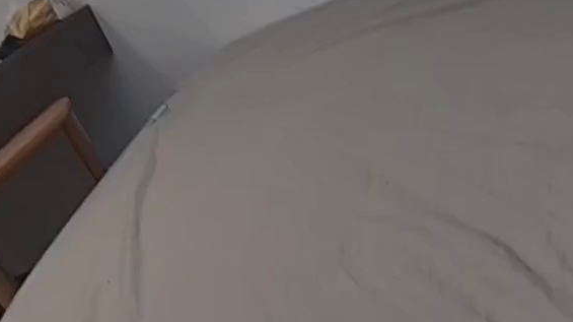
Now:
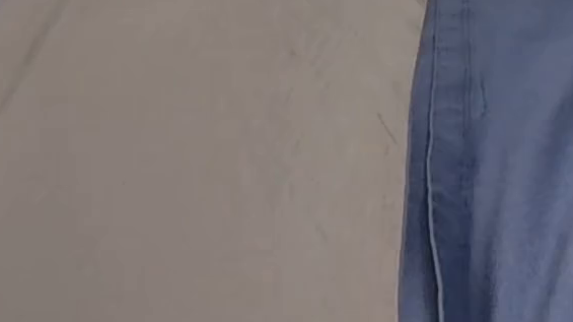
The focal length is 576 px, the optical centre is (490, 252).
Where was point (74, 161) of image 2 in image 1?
out of view
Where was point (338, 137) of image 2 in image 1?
out of view
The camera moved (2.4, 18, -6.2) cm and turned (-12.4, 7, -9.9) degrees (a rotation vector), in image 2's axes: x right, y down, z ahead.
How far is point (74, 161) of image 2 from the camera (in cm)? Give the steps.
In image 1: out of view, so can't triangulate
Depth ≈ 29.1 cm
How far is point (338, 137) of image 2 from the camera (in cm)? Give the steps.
In image 1: out of view, so can't triangulate
Depth ≈ 27.9 cm
